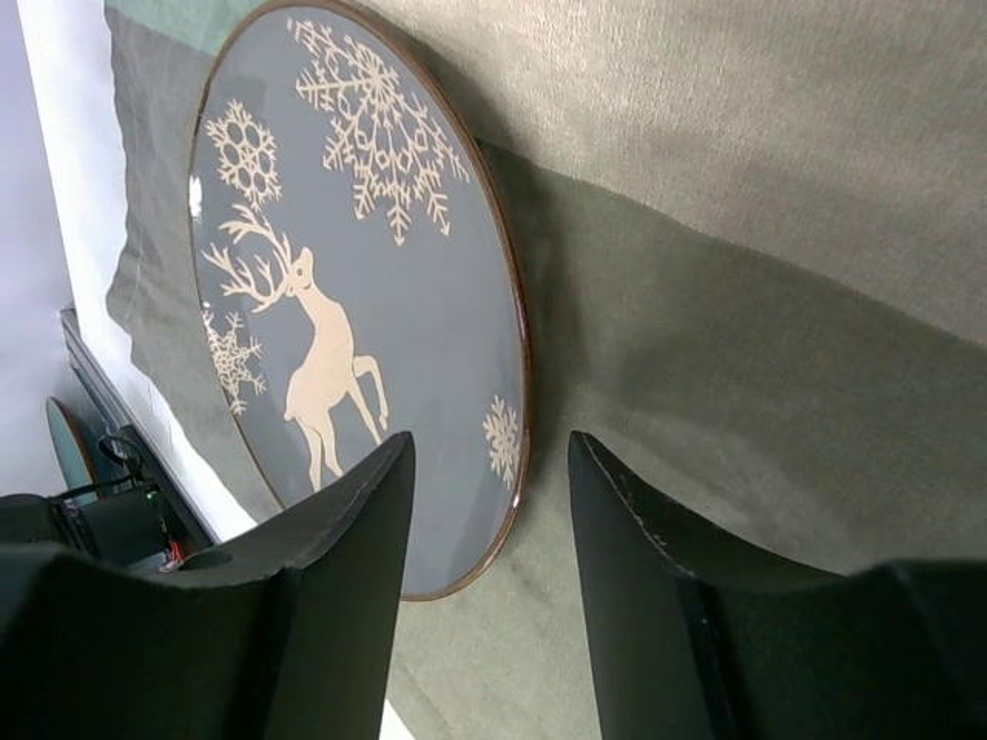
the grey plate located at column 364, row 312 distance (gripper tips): 10.2 cm
